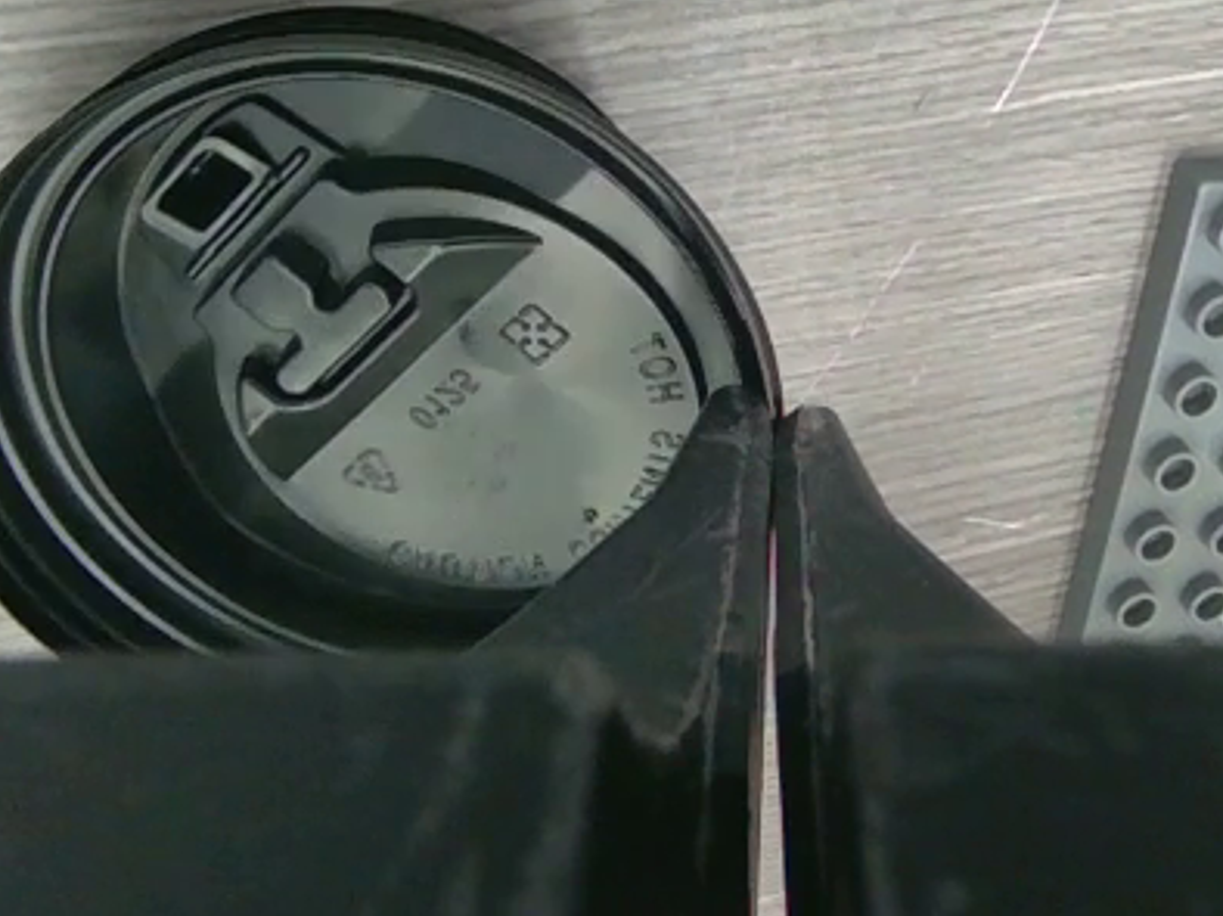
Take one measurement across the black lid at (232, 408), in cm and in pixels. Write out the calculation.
True size ≈ 8.7 cm
Edge pixels: (1, 594), (600, 115)
Size in pixels = √((600 − 1)² + (594 − 115)²) = 767 px
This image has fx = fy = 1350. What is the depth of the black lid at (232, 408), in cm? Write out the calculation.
Distance = focal length × true size / size in pixels = 1350 × 8.7 / 767 = 15.3 cm
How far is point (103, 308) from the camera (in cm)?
15.8
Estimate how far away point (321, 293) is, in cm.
15.9
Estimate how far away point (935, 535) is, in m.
0.254
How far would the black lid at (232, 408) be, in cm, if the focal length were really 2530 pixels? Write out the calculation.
Distance = focal length × true size / size in pixels = 2530 × 8.7 / 767 = 28.7 cm
